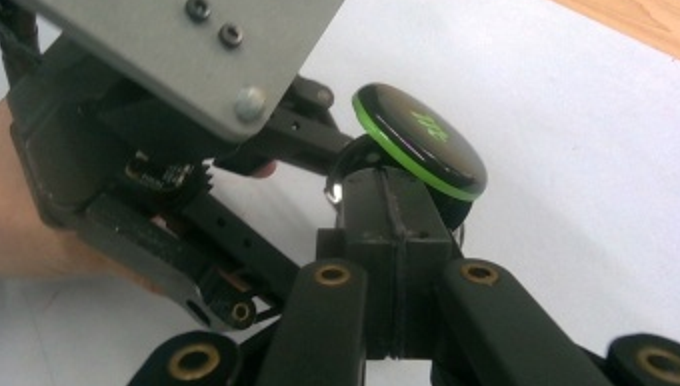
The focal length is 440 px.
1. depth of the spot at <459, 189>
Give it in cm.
That's 11.9cm.
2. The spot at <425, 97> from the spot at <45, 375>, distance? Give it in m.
About 0.254m, straight-line.
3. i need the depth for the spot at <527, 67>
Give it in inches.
It's about 11.1in away.
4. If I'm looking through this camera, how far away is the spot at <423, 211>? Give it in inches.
Roughly 4.0in from the viewpoint.
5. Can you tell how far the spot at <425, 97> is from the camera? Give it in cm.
Its depth is about 27.7cm.
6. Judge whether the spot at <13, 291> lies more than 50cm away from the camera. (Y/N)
N
